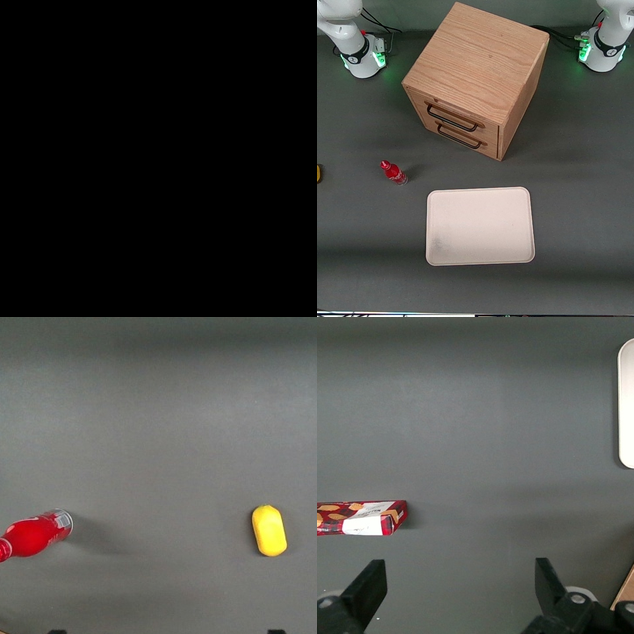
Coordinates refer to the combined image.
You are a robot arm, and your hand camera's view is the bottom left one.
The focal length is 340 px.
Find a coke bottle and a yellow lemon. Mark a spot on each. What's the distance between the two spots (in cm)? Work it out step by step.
Coke bottle: pixel (28, 538), depth ≈ 44.0 cm
Yellow lemon: pixel (268, 529), depth ≈ 51.1 cm
Difference across the image ≈ 33.1 cm
Depth difference = 51.1 - 44.0 = 7.1 cm
Distance = √(difference across the image² + depth difference²) = √(33.1² + 7.1²) = 33.9 cm
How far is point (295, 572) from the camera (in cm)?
56.8
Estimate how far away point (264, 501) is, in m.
0.548
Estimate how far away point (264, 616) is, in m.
0.583
